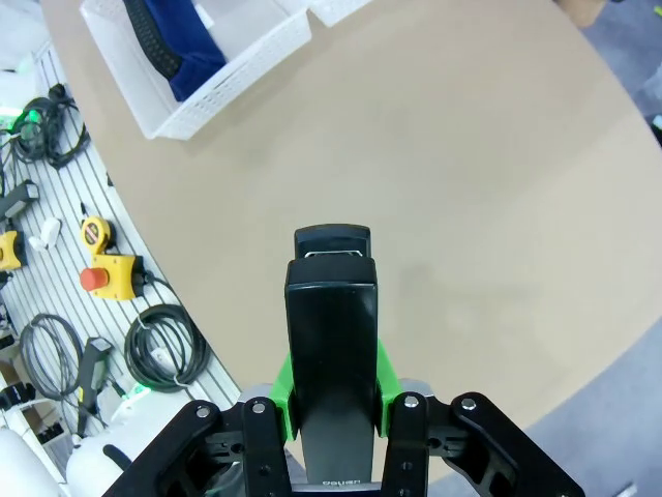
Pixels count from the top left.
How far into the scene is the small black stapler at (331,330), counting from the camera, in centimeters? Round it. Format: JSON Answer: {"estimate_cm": 11}
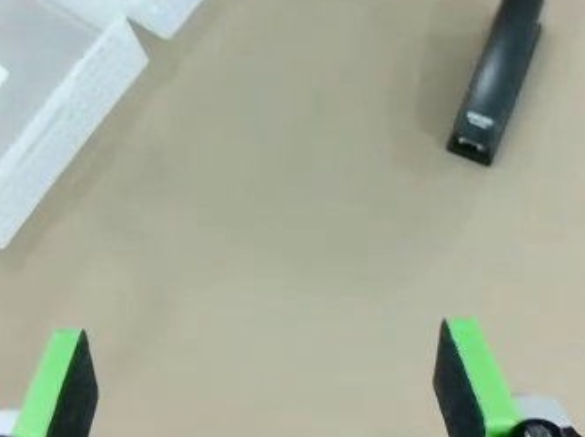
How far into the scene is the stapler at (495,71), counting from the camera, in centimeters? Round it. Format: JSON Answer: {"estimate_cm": 39}
